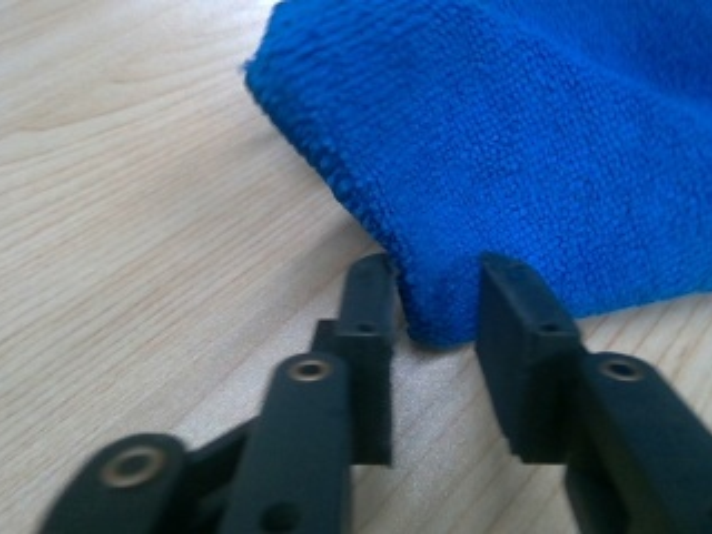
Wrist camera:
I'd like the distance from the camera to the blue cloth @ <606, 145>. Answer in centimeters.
9.8
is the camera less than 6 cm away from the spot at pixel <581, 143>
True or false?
false
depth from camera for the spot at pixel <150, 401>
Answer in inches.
4.4
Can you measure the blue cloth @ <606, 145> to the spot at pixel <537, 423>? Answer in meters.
0.061
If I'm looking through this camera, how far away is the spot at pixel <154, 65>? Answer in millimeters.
163
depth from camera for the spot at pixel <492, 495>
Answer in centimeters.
10.0
